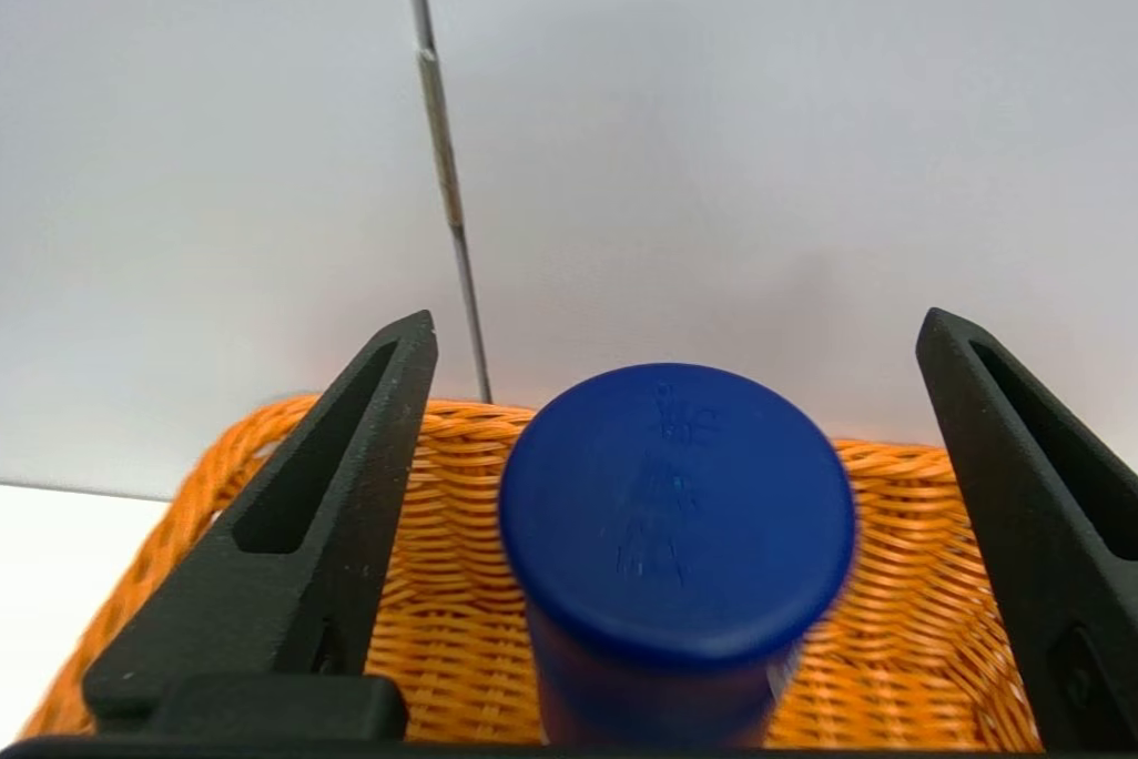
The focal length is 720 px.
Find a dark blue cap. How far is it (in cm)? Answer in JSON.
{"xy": [678, 499], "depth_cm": 9.7}
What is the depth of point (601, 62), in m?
0.162
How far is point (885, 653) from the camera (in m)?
0.263
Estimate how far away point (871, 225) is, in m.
0.186
